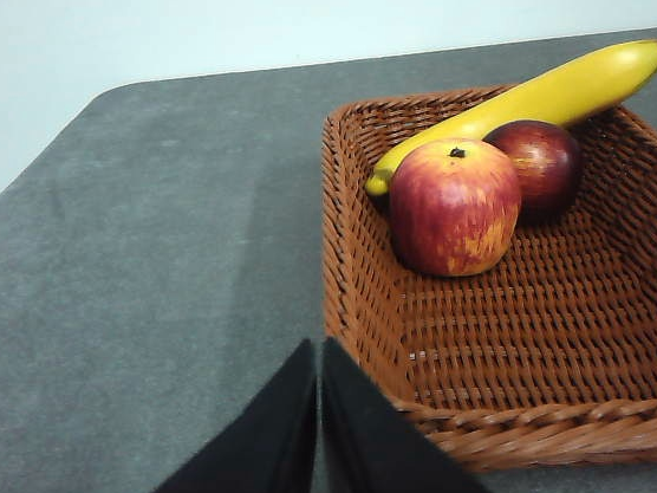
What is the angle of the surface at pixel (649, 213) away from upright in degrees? 23
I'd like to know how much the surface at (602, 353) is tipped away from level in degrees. 1
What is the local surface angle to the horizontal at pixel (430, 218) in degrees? 81
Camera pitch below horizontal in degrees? 35
